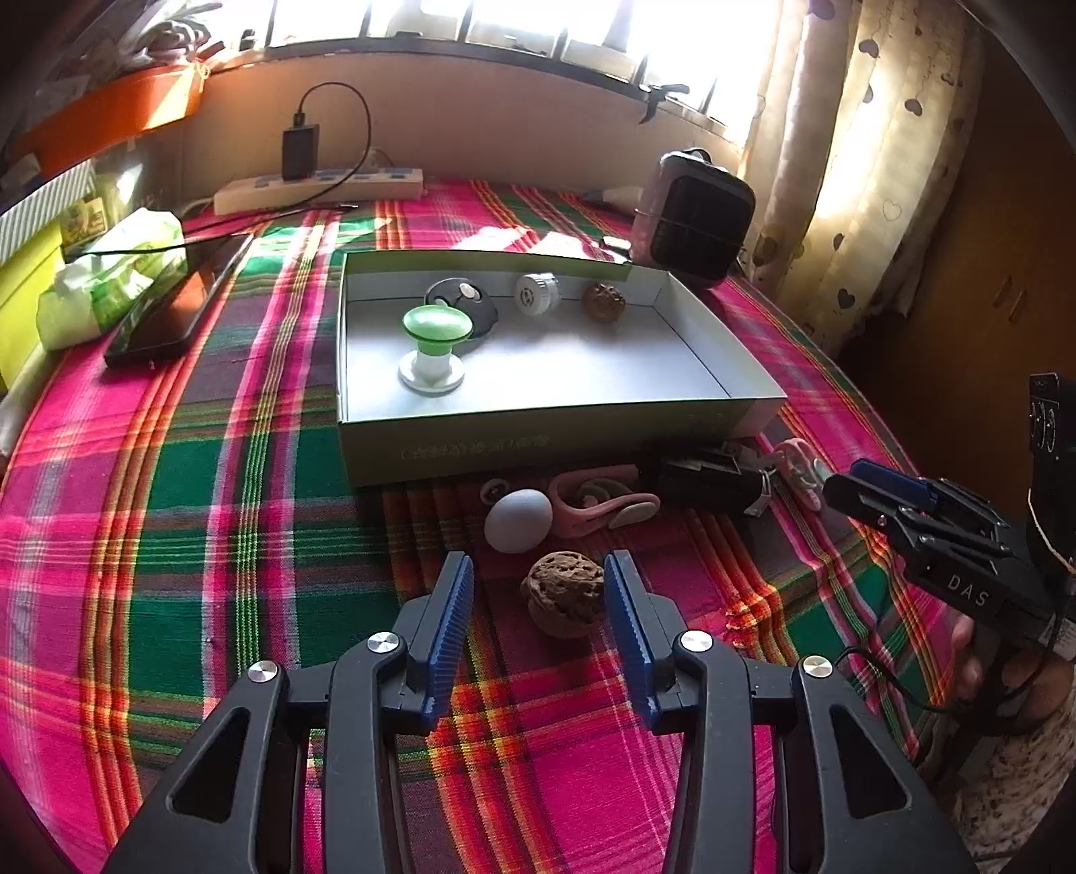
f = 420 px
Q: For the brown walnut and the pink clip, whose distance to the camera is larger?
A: The pink clip.
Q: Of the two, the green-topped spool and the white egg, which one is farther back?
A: The green-topped spool.
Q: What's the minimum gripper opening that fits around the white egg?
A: About 2.4 cm.
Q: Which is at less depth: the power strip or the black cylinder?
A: The black cylinder.
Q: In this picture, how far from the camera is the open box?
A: About 17.1 cm.
